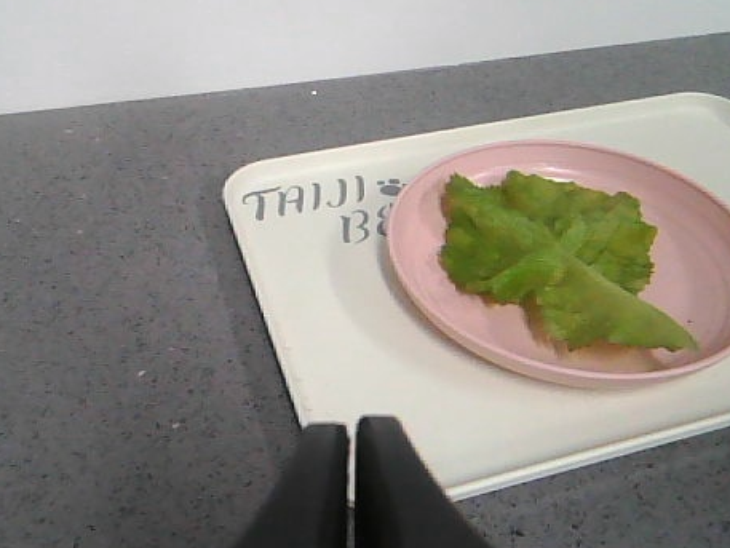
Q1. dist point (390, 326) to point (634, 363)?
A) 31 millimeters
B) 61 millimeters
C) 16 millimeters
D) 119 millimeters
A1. D

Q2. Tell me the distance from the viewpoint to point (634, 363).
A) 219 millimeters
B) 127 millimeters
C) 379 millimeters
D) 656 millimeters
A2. C

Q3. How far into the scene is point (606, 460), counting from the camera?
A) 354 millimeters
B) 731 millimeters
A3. A

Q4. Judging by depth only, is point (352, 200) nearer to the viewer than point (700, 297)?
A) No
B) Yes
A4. A

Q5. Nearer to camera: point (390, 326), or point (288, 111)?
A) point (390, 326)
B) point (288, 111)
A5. A

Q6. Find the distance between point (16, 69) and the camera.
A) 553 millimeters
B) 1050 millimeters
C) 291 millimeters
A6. A

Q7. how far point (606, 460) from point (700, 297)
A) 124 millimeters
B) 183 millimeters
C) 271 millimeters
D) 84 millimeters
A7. A

